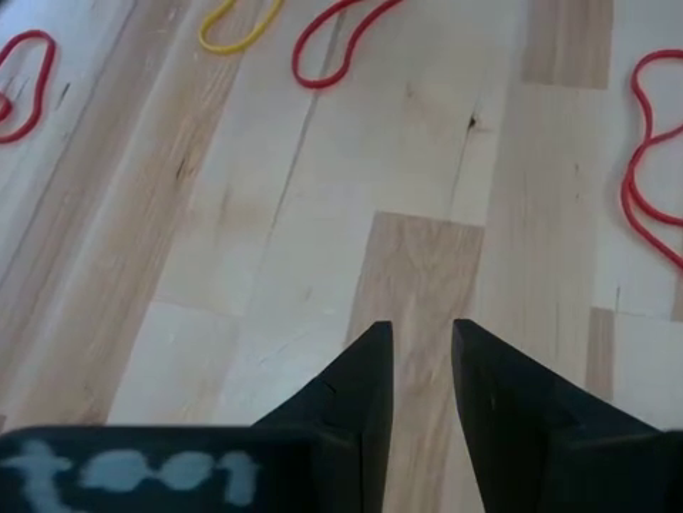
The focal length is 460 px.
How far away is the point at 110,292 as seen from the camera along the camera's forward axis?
0.691 feet

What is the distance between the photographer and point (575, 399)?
65 millimetres

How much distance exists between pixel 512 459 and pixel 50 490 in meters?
0.058

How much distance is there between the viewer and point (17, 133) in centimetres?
25.4

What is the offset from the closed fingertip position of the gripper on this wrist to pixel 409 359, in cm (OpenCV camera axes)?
(0.5, 1.9, 6.5)

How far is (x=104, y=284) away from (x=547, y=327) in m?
0.188

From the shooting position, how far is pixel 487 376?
7.5 cm

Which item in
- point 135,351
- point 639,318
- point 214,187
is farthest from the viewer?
point 214,187

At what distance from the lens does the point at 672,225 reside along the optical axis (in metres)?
0.168

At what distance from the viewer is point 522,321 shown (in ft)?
0.554

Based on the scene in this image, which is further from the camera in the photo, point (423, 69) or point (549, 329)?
point (423, 69)

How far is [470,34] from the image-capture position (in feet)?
0.718

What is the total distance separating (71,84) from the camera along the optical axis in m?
0.260

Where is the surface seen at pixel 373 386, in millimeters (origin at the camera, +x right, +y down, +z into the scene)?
(5, 20, 72)

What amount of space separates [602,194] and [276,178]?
5.51 inches

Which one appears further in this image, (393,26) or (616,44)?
(393,26)

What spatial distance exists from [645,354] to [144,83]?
26.3 cm

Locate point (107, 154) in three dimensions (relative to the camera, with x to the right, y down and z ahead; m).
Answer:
(-0.115, -0.050, 0.239)

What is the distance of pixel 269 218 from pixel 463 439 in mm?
120

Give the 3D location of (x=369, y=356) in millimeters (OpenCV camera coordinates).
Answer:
(5, 18, 84)

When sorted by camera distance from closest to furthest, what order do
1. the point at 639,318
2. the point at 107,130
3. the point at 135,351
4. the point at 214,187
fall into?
the point at 639,318
the point at 135,351
the point at 214,187
the point at 107,130

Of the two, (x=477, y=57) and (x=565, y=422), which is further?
(x=477, y=57)

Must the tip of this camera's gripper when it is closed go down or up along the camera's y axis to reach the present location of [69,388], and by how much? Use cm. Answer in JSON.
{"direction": "down", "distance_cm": 3.4}

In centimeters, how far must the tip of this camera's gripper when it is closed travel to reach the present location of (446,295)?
7.4

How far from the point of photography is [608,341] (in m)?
0.160

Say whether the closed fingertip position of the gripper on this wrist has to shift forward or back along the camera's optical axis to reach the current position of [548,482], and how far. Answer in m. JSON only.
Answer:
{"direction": "back", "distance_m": 0.052}

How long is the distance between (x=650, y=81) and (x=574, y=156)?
0.169 ft
